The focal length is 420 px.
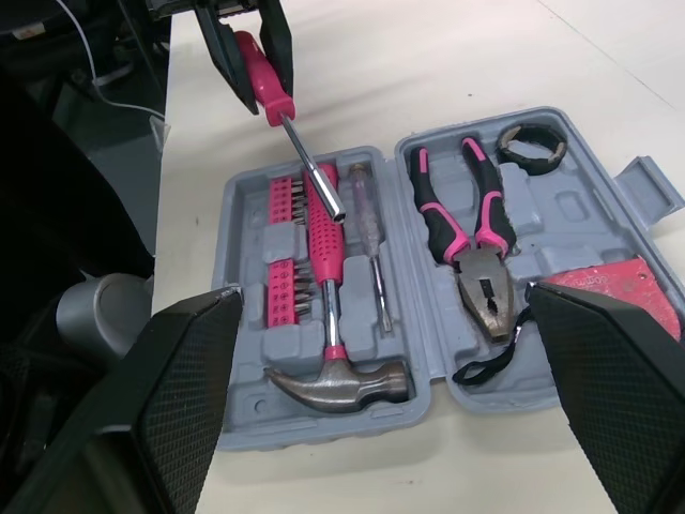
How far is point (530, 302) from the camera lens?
0.096 metres

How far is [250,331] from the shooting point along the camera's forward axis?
0.799 feet

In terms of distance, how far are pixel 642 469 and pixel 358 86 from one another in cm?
37.4

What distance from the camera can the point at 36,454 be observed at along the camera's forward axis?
10.18 inches

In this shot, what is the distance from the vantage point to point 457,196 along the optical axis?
270 millimetres

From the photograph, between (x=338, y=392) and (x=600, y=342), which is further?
(x=338, y=392)

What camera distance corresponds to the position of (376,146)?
1.080 feet

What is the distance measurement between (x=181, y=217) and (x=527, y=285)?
0.253 metres

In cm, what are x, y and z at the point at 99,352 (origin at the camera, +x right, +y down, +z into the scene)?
(-21.2, 8.2, 35.4)

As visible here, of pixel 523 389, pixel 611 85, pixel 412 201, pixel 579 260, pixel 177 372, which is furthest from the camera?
pixel 611 85

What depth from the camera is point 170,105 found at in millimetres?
434

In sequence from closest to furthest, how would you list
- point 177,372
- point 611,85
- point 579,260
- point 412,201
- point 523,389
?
1. point 177,372
2. point 523,389
3. point 579,260
4. point 412,201
5. point 611,85

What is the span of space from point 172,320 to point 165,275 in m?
0.241

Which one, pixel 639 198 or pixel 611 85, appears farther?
pixel 611 85

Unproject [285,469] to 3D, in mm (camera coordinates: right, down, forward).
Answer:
(-30, 102, 200)

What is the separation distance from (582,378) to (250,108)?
0.819 ft

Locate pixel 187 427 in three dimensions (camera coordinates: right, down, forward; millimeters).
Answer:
(-26, 28, 68)

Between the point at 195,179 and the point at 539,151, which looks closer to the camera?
the point at 539,151

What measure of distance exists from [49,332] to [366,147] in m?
0.302

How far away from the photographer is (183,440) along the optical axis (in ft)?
0.220

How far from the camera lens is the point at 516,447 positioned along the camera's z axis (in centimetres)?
18.6

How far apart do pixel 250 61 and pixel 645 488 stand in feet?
0.916

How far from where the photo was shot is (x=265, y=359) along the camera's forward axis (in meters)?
0.227
